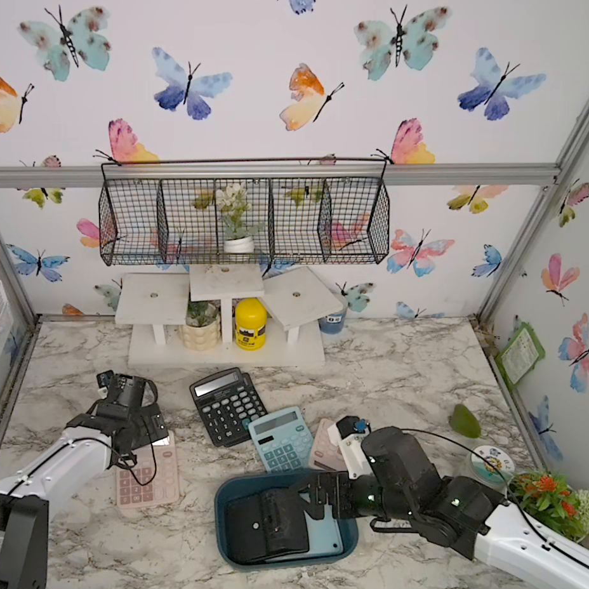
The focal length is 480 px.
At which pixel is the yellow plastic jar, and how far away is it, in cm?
(251, 315), 107.2 cm
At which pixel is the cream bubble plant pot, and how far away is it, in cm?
(201, 330), 109.3 cm
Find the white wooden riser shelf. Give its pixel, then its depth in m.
(155, 308), 1.042 m
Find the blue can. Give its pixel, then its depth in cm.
(333, 324), 116.9 cm
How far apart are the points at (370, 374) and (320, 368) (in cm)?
11.5
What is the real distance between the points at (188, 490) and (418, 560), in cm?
43.8
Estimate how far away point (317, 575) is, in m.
0.84
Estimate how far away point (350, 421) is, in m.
0.72
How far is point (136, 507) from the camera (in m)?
0.91
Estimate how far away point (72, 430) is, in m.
0.64
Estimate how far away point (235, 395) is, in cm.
101.9
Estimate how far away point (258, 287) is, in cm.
97.2
